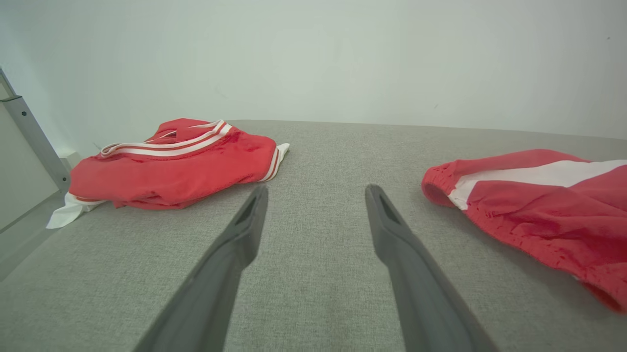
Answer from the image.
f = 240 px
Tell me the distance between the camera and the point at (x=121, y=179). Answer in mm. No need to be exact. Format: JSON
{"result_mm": 251}
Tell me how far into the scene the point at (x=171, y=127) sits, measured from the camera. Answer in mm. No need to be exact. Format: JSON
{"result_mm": 363}
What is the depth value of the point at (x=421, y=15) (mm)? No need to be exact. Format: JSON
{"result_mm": 524}
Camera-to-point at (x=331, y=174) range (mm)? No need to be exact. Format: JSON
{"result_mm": 309}
